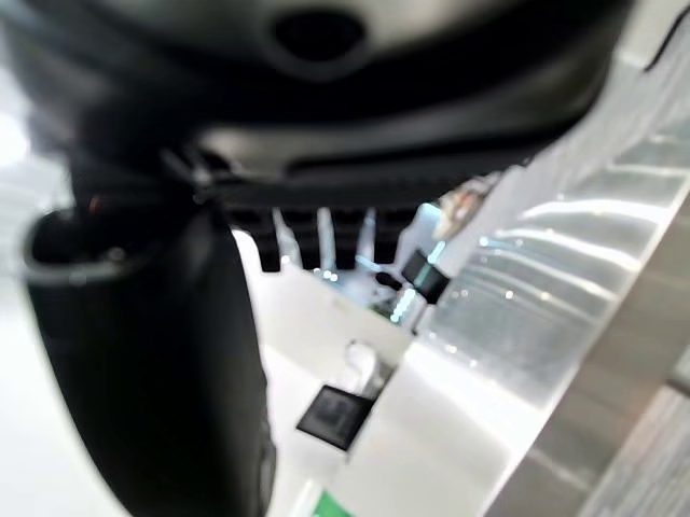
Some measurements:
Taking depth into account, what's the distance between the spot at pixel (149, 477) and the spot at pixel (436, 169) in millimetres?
78
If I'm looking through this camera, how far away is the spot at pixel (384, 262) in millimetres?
175
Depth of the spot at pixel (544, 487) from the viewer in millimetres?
186
